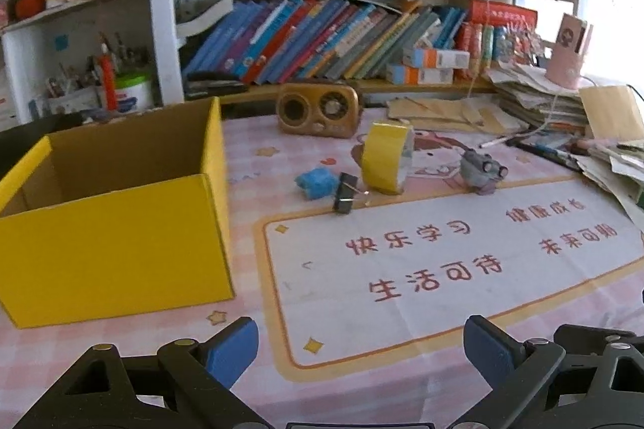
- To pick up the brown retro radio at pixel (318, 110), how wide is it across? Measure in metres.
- Around 0.086 m
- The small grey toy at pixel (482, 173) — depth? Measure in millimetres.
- Around 433 mm
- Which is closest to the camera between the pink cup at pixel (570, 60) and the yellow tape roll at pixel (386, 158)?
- The yellow tape roll
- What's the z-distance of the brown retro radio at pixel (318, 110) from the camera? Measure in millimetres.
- Around 566 mm
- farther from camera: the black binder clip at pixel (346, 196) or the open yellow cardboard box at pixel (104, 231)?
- The black binder clip
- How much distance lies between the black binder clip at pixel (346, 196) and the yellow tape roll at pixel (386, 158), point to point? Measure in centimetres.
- Around 6.1 cm
